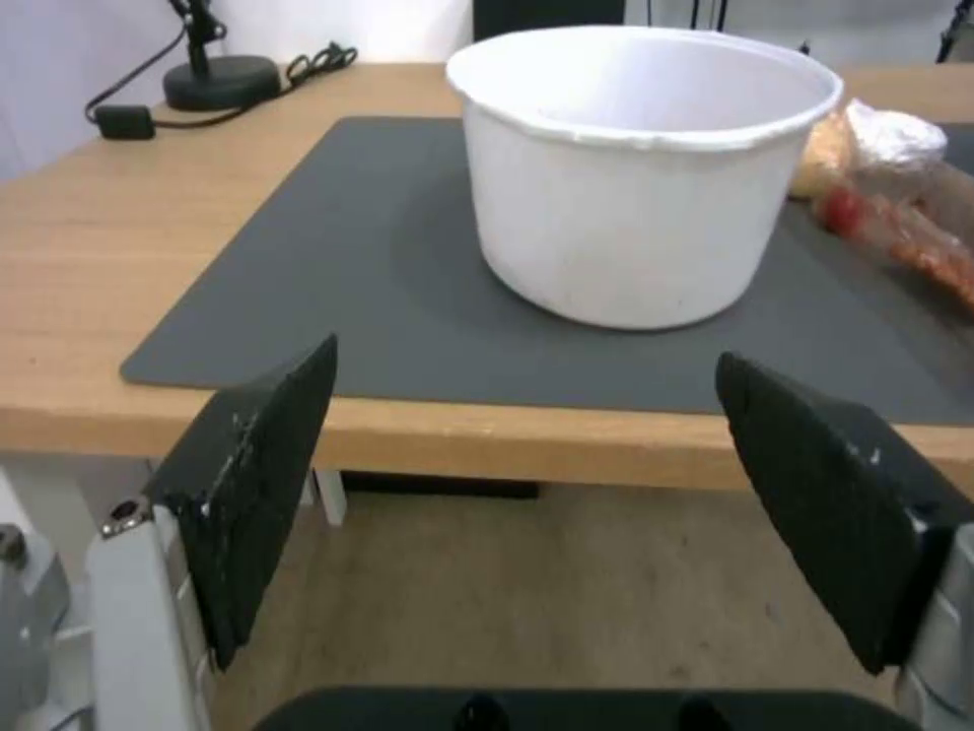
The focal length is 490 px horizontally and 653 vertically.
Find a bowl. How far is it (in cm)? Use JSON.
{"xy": [639, 172], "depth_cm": 23.2}
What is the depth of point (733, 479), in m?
0.244
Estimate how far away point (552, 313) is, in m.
0.308
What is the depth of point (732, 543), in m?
1.129
